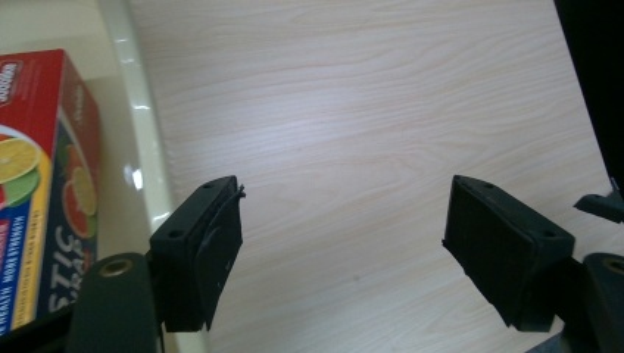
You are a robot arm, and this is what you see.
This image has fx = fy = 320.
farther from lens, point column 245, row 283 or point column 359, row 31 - point column 359, row 31
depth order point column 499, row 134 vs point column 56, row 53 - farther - point column 499, row 134
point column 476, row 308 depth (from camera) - 14.0 inches
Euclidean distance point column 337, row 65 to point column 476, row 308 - 12.1 inches
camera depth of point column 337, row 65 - 13.2 inches
